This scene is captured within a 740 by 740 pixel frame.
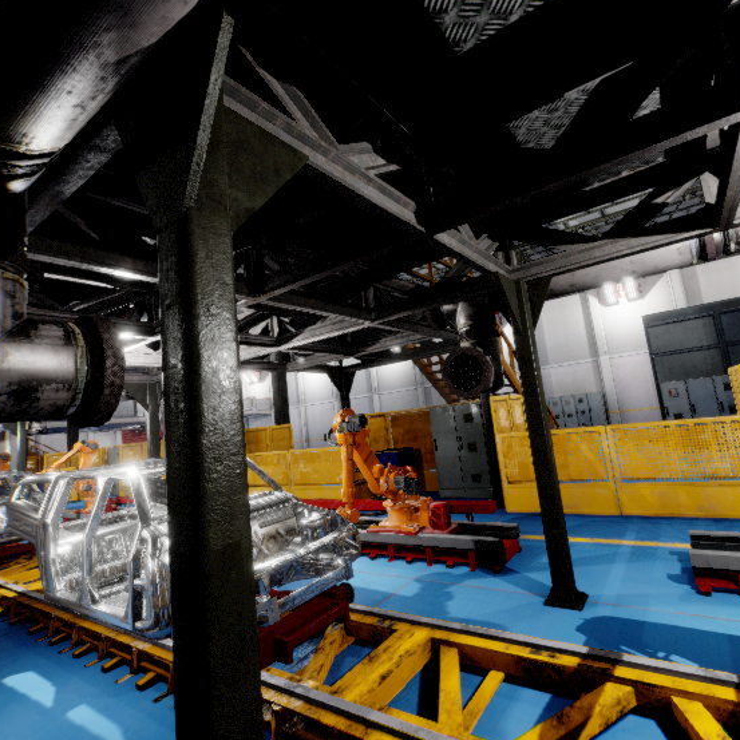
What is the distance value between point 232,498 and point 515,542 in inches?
212

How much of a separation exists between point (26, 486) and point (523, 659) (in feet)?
20.7

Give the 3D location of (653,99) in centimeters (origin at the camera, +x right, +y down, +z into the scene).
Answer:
(216, -206, 308)

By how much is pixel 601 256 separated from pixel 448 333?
393 cm

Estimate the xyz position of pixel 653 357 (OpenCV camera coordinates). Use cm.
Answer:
(962, -42, 1396)

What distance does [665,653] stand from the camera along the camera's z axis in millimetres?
3282

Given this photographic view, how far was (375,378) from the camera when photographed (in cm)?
3271

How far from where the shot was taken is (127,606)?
3.89 metres

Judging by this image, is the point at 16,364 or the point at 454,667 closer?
the point at 16,364

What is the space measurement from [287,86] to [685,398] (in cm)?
1501

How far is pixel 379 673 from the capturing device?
3.20m

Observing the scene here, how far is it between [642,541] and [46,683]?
6.92 meters

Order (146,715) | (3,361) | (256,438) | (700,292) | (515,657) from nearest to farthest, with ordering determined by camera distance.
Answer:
(3,361) < (515,657) < (146,715) < (256,438) < (700,292)

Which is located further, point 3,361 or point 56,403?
point 56,403

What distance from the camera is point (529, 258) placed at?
20.8m

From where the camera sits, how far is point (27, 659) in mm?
4775

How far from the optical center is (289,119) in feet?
7.06

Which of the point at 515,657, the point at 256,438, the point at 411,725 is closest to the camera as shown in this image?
the point at 411,725

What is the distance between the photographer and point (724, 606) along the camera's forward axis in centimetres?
382

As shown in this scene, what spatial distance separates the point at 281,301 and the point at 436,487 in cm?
830

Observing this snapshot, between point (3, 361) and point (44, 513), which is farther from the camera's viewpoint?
point (44, 513)

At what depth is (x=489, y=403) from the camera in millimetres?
8970

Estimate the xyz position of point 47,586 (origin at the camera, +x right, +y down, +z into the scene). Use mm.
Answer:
(-3510, 2364, 4967)
